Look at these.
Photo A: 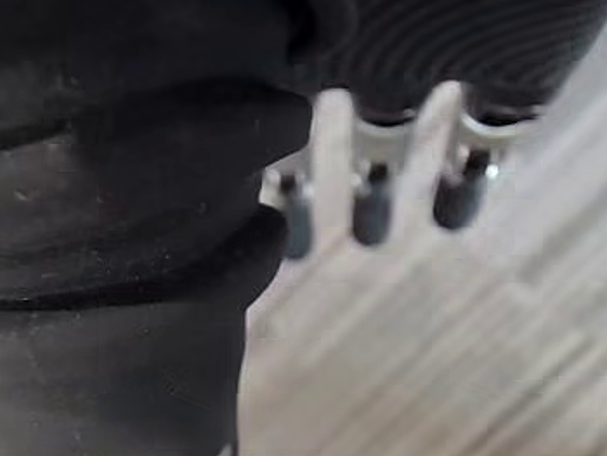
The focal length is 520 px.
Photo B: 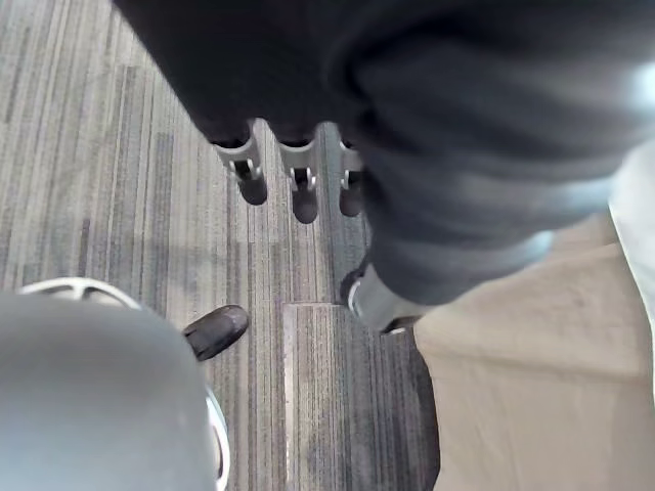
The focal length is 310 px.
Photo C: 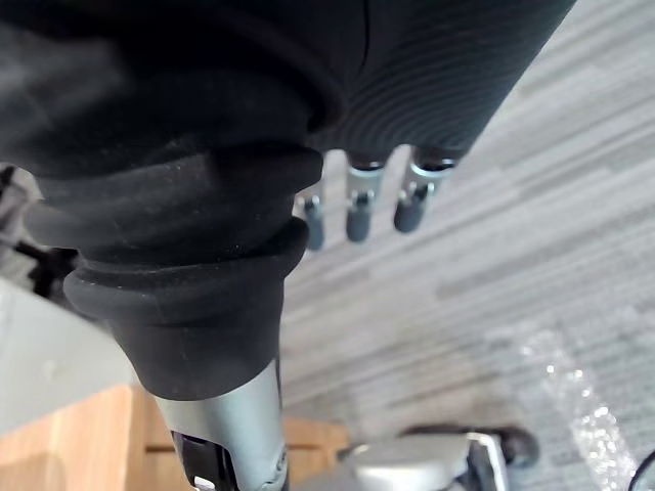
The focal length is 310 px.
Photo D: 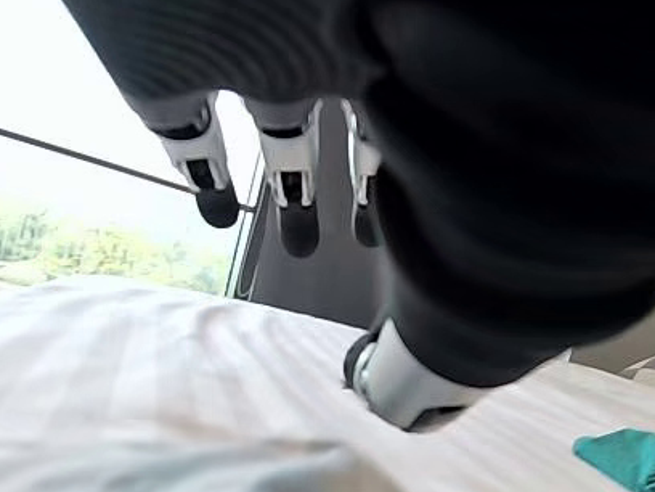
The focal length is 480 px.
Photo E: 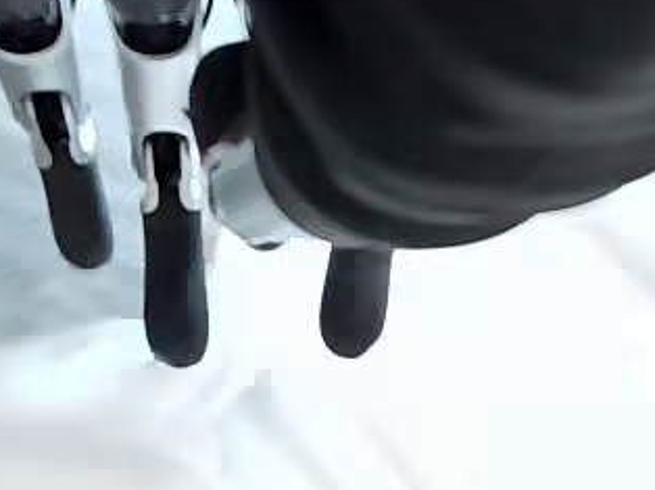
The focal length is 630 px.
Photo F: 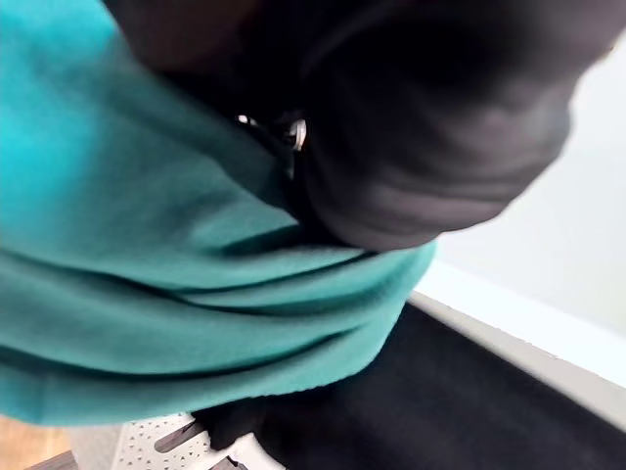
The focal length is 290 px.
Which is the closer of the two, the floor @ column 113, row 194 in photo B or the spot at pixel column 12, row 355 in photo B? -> The spot at pixel column 12, row 355 in photo B.
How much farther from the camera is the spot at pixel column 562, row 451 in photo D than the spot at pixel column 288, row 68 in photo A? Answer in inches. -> 14.6 inches.
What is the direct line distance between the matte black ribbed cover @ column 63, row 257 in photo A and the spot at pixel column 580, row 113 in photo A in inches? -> 23.3 inches.
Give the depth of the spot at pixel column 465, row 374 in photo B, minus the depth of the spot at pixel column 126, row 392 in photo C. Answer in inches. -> 6.1 inches.
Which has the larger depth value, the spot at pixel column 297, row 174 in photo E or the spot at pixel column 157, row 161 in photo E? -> The spot at pixel column 157, row 161 in photo E.
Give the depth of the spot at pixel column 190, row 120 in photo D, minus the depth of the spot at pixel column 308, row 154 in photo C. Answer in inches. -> 2.4 inches.
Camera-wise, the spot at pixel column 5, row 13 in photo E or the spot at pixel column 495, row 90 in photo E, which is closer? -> The spot at pixel column 495, row 90 in photo E.
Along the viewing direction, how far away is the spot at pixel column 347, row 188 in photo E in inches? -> 3.0 inches.
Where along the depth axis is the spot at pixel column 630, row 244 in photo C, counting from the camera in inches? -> 19.8 inches.
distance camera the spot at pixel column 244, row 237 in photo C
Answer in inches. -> 2.3 inches.
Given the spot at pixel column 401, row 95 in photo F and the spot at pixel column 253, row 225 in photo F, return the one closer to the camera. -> The spot at pixel column 401, row 95 in photo F.
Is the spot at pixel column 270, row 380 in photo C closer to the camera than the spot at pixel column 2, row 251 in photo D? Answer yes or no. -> Yes.
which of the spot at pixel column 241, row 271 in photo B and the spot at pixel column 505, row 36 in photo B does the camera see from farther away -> The spot at pixel column 241, row 271 in photo B.
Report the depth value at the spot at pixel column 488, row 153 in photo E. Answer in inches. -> 2.7 inches.
